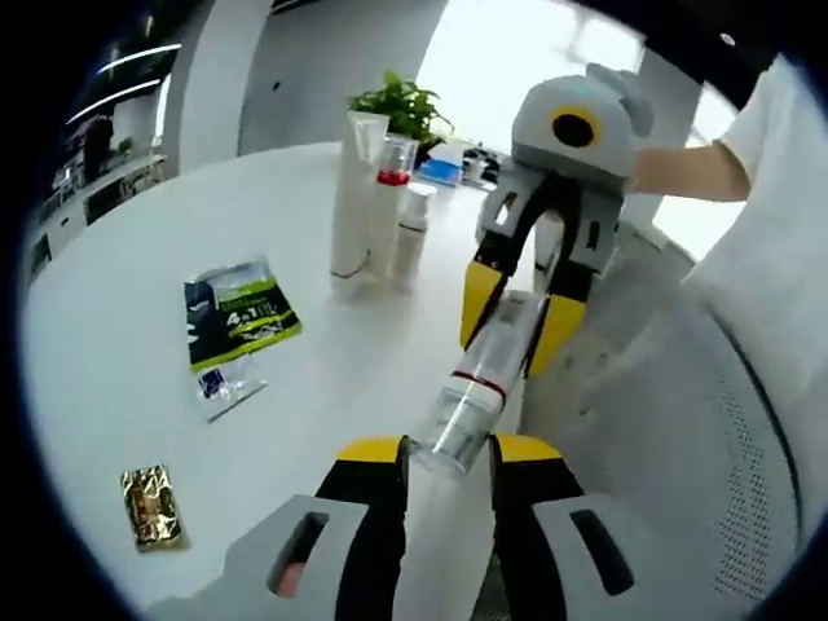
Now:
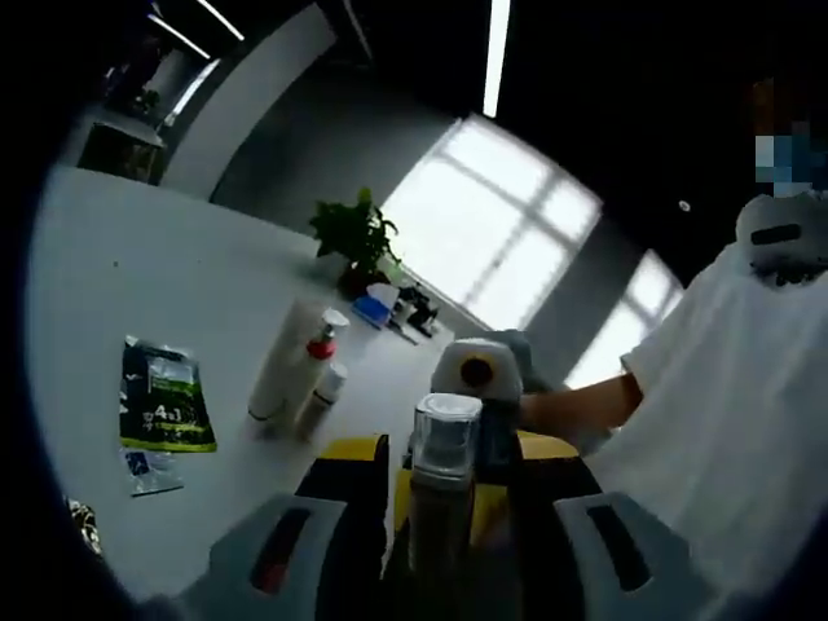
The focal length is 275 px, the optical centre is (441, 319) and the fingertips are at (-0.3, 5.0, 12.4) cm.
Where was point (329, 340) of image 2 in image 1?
[400, 166]
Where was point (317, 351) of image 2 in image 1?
[390, 179]
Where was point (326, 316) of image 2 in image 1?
[389, 140]
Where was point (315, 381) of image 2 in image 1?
[397, 212]
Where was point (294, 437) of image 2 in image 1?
[389, 291]
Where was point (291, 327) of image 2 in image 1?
[352, 154]
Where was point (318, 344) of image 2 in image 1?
[390, 173]
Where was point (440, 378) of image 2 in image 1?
[527, 132]
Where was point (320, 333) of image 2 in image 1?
[388, 158]
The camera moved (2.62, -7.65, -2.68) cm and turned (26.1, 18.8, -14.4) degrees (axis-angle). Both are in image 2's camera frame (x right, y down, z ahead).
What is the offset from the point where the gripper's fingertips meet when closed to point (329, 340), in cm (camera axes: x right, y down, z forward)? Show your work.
In image 1: (400, 166)
Lens distortion: too large to triangulate
Estimated depth ~ 29.2 cm
Right of the camera ~ -12.6 cm
Down from the camera ~ 2.5 cm
From the fingertips = (right, down, depth) - fingertips = (-12.6, 2.5, 29.2) - (-0.3, 5.0, 12.4) = (-12.3, -2.5, 16.8) cm
Between the fingers? no
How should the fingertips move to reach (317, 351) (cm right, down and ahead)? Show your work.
In image 1: (390, 179)
Lens distortion: too large to triangulate
Estimated depth ~ 28.0 cm
Right of the camera ~ -13.6 cm
Down from the camera ~ 3.5 cm
From the fingertips = (right, down, depth) - fingertips = (-13.6, 3.5, 28.0) - (-0.3, 5.0, 12.4) = (-13.3, -1.5, 15.6) cm
Between the fingers? no
